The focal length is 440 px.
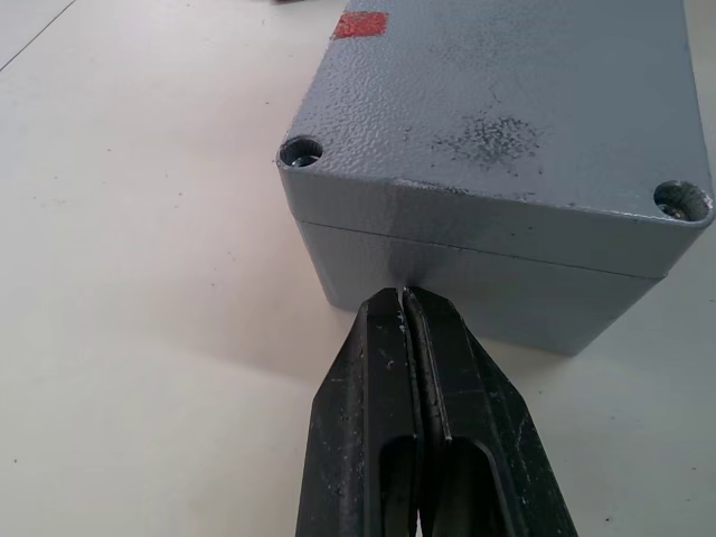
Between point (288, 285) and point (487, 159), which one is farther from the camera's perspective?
point (288, 285)

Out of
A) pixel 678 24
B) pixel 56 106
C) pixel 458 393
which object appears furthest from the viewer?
pixel 56 106

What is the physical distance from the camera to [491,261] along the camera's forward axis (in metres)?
0.079

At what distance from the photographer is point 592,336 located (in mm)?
96

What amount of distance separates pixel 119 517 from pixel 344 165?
0.316 ft

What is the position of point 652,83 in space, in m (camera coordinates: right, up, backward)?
(0.052, 0.032, -0.076)

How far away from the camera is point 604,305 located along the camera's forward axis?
83 mm

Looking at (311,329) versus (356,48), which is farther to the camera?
(311,329)

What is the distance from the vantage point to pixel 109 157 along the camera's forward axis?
16.4 cm

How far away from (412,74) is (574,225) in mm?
40

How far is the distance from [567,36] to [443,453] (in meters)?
0.081

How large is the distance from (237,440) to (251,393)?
0.038ft

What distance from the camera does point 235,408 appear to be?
0.364 ft

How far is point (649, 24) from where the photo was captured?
8.5 centimetres

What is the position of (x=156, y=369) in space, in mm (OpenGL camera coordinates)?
(-54, -28, -118)

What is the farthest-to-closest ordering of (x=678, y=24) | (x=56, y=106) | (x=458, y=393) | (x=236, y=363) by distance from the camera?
(x=56, y=106), (x=236, y=363), (x=678, y=24), (x=458, y=393)

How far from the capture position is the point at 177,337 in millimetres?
122

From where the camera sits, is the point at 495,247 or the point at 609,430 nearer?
the point at 495,247

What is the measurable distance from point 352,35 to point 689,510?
0.121 meters

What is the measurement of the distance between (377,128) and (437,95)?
13 mm

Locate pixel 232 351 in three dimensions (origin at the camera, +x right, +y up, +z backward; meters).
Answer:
(-0.034, -0.023, -0.118)

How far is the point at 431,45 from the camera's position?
0.086 metres

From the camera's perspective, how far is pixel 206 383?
11.5cm
